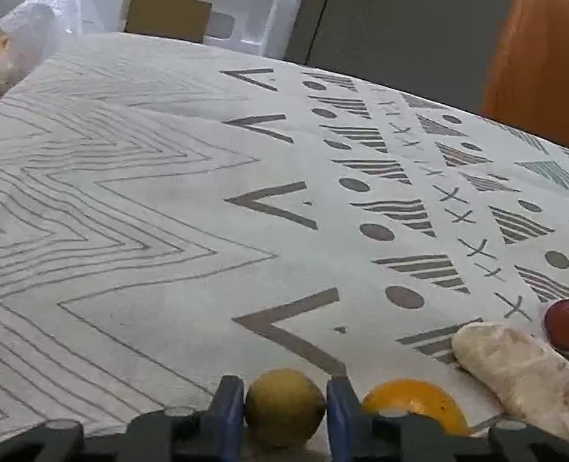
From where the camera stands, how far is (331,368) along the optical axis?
191 mm

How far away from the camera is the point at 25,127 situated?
267 millimetres

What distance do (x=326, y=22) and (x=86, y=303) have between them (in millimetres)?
1542

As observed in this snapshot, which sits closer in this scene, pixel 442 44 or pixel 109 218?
pixel 109 218

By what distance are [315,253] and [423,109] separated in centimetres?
25.8

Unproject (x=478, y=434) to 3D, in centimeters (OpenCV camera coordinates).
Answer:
(7.5, 7.7, 18.8)

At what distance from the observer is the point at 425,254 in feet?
0.86

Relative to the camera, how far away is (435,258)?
26.2 centimetres

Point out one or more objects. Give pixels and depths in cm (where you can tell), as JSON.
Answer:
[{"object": "round fruit", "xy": [284, 407], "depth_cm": 14.1}, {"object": "large orange", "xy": [413, 405]}, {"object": "table", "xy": [75, 242], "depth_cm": 20.7}]

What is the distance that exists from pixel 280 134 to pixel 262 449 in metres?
0.21

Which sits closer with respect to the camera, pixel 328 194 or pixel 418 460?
pixel 418 460

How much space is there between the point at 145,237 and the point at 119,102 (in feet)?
0.43

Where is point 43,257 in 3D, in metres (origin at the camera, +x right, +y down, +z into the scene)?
(-0.093, 0.009, 0.195)

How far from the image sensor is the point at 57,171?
242 mm

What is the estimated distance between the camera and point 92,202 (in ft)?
0.76

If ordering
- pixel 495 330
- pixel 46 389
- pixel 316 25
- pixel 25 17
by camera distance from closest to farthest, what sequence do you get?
pixel 46 389, pixel 495 330, pixel 25 17, pixel 316 25

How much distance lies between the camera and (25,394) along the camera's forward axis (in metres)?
0.15

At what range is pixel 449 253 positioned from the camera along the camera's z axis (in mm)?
271
